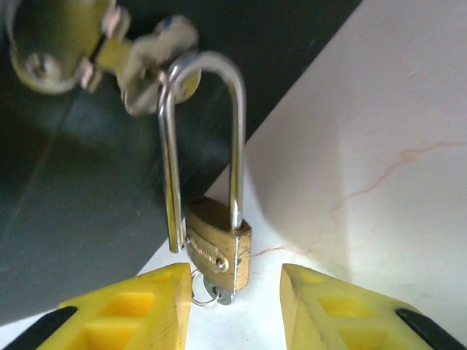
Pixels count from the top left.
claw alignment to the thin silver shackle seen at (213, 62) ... Left 0.006 m, up 0.066 m
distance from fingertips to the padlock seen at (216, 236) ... 0.015 m
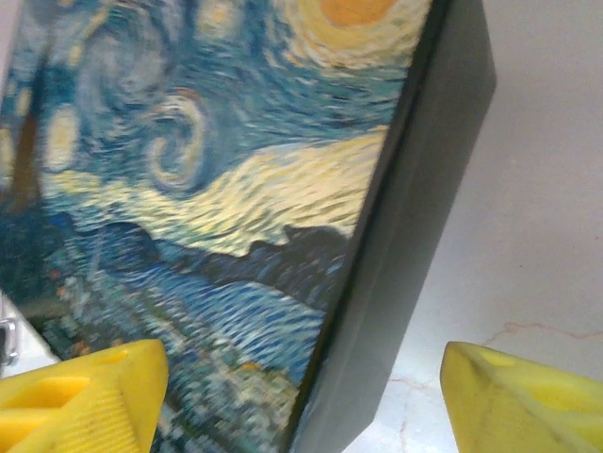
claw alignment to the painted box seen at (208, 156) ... Left 0.032 m, up 0.038 m
